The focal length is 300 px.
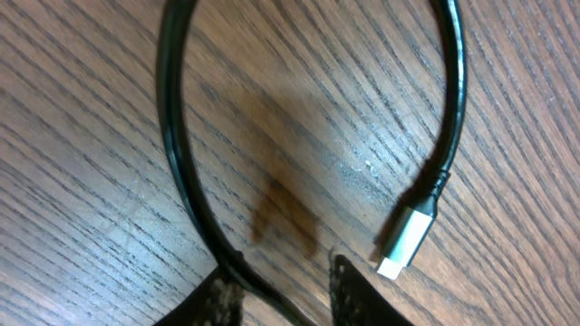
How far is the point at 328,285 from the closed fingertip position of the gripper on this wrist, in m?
0.030

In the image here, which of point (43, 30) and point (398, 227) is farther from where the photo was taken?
point (398, 227)

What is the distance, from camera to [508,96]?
0.097 metres

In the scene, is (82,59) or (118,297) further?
(118,297)

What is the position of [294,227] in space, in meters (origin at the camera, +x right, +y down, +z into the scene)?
(0.001, 0.023, 0.107)

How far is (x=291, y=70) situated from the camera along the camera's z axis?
0.090 metres

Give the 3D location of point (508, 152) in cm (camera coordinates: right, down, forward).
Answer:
(7.7, -0.4, 10.4)

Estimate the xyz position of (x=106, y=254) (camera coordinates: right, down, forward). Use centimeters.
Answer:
(-6.6, 3.3, 10.5)

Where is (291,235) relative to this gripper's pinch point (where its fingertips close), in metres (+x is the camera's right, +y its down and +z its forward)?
(0.001, -0.007, 0.012)

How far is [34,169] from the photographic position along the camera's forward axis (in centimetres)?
9.4

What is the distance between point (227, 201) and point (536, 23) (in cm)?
11.4

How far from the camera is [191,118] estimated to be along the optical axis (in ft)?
0.304

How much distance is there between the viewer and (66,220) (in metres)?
0.100

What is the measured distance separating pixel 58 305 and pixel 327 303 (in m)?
0.103

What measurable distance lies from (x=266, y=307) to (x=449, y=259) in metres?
0.075

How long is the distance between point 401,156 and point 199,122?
0.068m

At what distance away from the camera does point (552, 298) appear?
0.413 ft

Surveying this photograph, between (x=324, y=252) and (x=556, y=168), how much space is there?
0.091m

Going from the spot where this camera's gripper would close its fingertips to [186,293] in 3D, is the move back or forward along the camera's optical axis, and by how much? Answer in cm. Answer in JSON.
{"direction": "forward", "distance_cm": 1.7}

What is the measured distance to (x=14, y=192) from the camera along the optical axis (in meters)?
0.096

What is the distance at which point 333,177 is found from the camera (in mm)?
102

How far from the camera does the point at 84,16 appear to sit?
0.082 m

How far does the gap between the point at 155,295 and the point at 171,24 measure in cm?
9.6

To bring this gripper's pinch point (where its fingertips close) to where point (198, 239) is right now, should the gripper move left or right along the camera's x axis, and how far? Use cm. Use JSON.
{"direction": "left", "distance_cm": 3.2}
